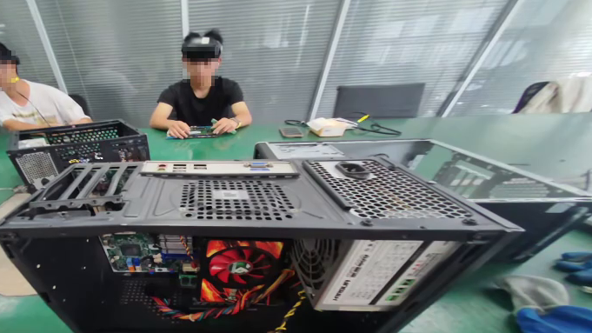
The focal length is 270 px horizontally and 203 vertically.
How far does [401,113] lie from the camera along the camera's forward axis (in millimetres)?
2053

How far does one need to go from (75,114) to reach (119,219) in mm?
1737

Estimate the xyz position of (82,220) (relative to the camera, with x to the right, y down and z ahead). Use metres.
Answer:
(-0.141, 0.043, 0.150)

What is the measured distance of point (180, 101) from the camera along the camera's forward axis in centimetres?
148.6

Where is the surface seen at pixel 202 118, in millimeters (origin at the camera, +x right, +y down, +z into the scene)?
(-496, -366, 1562)

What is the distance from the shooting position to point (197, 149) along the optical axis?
1.20 metres

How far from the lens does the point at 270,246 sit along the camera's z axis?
315 mm

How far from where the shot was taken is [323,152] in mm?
717

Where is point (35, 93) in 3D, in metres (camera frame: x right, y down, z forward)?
(-1.415, -0.611, 1.315)

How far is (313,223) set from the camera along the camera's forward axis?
0.20 metres

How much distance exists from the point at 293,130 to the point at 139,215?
124.3 cm

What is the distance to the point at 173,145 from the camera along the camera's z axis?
1160mm

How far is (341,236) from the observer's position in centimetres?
19.9

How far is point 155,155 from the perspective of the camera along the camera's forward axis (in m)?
0.99

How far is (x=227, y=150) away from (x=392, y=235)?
1.13m
